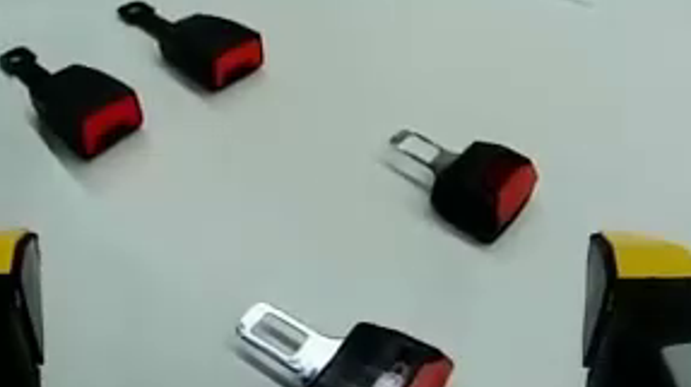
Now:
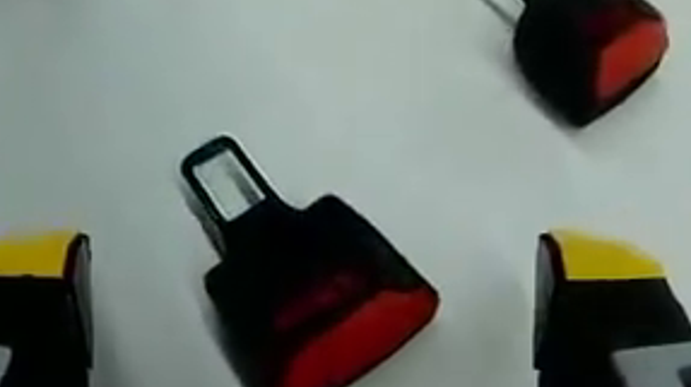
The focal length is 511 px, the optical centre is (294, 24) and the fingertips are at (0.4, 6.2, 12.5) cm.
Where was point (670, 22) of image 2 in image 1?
[533, 160]
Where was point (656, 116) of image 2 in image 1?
[540, 226]
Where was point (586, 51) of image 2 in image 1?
[486, 195]
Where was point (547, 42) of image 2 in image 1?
[454, 193]
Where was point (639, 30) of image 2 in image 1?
[518, 173]
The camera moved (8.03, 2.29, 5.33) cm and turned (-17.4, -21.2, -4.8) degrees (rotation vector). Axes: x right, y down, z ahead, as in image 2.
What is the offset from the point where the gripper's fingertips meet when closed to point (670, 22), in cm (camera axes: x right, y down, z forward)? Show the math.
Match in image 1: (533, 160)
Lens distortion: too large to triangulate
Depth ≈ 19.7 cm
Right of the camera ≈ 18.1 cm
Down from the camera ≈ -0.1 cm
From the fingertips = (right, down, depth) − fingertips = (18.1, -0.1, 19.7) − (0.4, 6.2, 12.5) = (17.7, -6.3, 7.2) cm
Would the fingertips close on that exact spot? no
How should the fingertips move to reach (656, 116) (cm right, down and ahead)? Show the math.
Match in image 1: (540, 226)
Lens distortion: too large to triangulate
Depth ≈ 16.5 cm
Right of the camera ≈ 14.5 cm
Down from the camera ≈ 3.7 cm
From the fingertips = (right, down, depth) − fingertips = (14.5, 3.7, 16.5) − (0.4, 6.2, 12.5) = (14.1, -2.5, 4.0) cm
Would the fingertips close on that exact spot? no
